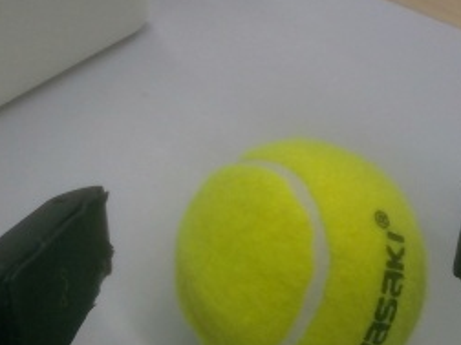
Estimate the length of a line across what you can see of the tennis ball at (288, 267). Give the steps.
Real size ≈ 5.9 cm
Edges: (176, 267), (425, 267)
Size in pixels = 425 - 176 = 249 px
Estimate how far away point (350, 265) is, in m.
0.081
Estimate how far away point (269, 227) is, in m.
0.085
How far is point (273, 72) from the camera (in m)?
0.214
